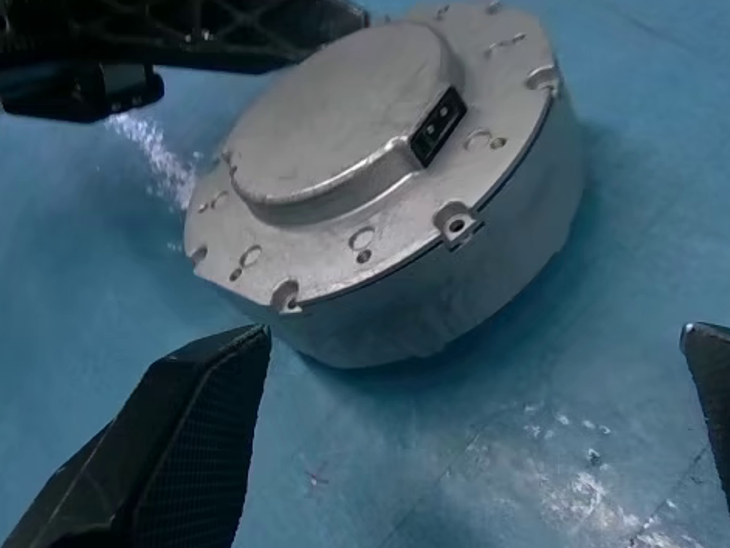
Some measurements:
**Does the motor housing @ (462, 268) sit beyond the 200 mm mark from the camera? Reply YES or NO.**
NO

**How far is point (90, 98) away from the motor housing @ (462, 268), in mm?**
around 117 mm

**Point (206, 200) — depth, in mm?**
around 152 mm

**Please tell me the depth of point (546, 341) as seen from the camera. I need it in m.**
around 0.135 m

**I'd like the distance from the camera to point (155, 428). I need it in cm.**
around 6.9 cm

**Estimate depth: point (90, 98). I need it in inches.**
around 6.7 in

